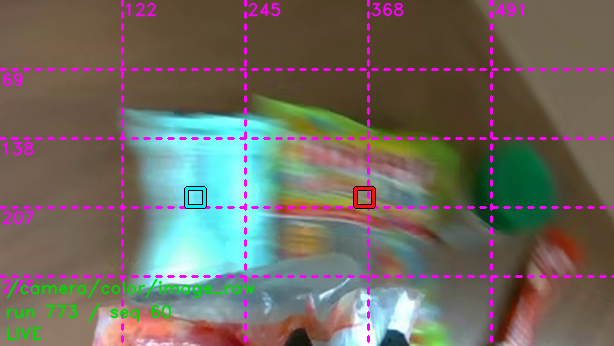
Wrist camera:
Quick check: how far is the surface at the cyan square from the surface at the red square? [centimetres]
14.1 centimetres
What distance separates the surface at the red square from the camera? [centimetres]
41.3 centimetres
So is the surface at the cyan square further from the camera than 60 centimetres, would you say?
nope
